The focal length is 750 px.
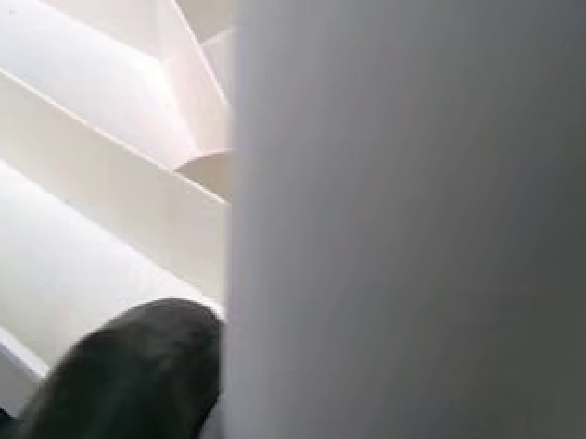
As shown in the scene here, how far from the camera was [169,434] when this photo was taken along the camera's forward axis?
0.065 m

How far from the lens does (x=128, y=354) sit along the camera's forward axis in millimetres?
69

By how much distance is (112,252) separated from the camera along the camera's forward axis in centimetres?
17.2

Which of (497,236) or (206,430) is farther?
(206,430)

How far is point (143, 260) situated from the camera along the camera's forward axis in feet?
0.560

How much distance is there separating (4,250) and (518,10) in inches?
5.84

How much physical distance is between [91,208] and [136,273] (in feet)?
0.072

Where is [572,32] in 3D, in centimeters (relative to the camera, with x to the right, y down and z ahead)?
(1.6, -1.1, 4.3)

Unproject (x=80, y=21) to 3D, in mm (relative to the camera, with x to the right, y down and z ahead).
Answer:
(-64, -60, 233)

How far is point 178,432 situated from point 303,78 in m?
0.034

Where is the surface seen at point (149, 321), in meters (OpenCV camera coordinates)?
(-0.014, 0.010, 0.075)

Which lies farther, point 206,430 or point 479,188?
point 206,430

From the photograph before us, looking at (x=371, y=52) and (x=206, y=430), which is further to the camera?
(x=206, y=430)

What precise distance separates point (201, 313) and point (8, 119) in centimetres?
12.9

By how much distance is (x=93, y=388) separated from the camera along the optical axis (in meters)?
0.065

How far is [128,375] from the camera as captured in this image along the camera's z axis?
6.6 centimetres

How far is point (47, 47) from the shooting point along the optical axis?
8.78 inches

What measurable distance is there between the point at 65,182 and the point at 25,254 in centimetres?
2.2

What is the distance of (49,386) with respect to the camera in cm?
6.6

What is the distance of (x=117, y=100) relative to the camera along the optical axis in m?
0.210
